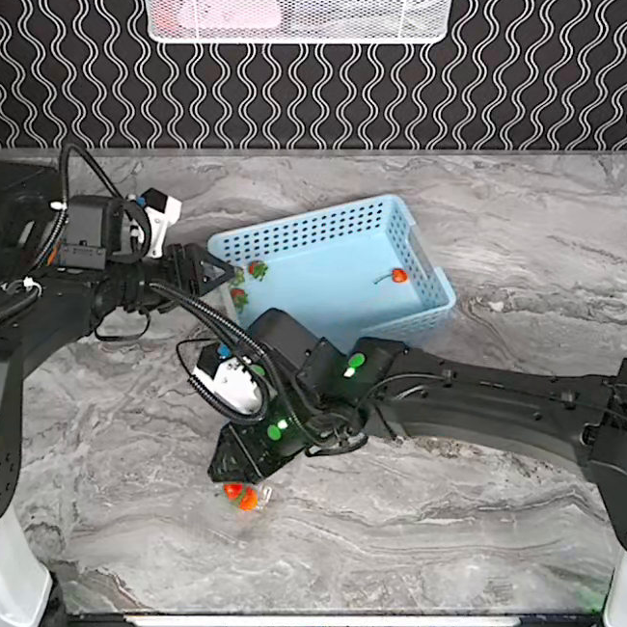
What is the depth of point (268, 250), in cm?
106.2
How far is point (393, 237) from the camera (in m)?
1.087
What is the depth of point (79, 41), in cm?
110.4
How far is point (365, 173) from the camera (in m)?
1.204
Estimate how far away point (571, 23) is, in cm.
108.1
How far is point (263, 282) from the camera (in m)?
1.042
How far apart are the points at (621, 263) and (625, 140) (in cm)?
27.4
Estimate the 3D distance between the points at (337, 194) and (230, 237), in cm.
23.8
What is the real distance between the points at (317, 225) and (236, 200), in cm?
17.0
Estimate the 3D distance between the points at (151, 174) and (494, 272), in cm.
57.2
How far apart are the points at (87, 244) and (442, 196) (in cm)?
62.7
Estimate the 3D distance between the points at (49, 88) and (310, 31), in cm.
48.2
